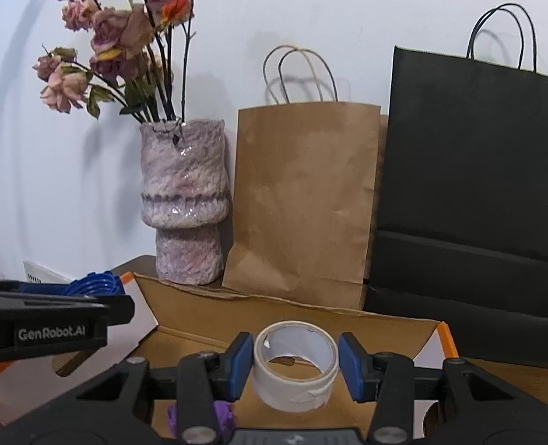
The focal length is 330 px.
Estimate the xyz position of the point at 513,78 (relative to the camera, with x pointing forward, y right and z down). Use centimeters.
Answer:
(24.1, 23.7, -15.7)

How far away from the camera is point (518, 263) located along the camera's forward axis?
10.50 inches

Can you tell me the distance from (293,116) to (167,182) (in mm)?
183

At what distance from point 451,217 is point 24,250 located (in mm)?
1295

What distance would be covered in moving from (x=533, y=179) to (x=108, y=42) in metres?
0.485

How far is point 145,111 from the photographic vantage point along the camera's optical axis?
429 millimetres

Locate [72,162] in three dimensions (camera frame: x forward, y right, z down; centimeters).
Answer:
(70.4, -51.3, -16.6)

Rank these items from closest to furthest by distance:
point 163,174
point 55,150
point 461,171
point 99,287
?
point 99,287 → point 461,171 → point 163,174 → point 55,150

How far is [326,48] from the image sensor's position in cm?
41.2

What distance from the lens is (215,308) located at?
32.1 cm

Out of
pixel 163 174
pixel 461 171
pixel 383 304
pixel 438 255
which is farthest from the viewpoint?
pixel 163 174

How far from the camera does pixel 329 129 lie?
37.9 centimetres

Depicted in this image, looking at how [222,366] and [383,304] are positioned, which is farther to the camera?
[383,304]

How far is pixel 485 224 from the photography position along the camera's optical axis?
0.279 meters

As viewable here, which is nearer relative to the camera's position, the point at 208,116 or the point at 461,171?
the point at 461,171

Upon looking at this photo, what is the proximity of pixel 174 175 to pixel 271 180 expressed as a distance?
0.422ft

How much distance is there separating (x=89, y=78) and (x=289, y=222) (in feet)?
1.200

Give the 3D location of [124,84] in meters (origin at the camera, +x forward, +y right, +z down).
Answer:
(0.467, -0.250, -0.235)

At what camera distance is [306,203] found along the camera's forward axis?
0.397 meters

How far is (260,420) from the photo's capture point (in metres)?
0.230

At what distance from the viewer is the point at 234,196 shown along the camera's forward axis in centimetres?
47.8

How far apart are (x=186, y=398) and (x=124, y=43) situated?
15.32 inches

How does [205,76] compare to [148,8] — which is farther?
[205,76]
